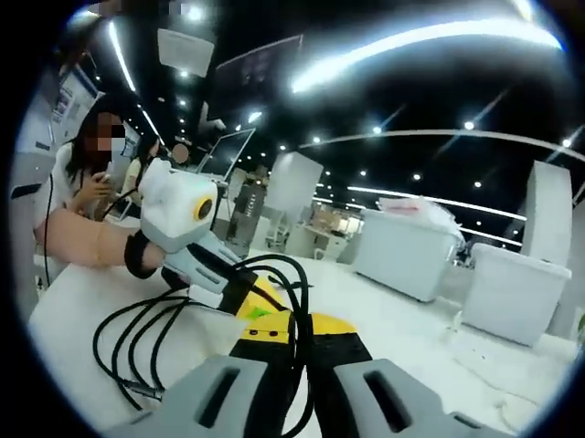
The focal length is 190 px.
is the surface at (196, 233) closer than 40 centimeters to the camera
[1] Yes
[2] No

[1] Yes

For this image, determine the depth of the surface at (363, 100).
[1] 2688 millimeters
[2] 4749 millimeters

[1] 2688 millimeters

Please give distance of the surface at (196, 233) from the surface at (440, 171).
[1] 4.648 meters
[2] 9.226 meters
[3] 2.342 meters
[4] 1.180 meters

[1] 4.648 meters

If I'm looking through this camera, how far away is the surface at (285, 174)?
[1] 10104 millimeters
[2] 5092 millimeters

[2] 5092 millimeters

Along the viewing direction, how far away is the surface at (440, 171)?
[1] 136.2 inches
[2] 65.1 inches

[1] 136.2 inches

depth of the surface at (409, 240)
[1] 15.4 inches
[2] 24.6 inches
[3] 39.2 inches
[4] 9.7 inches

[2] 24.6 inches

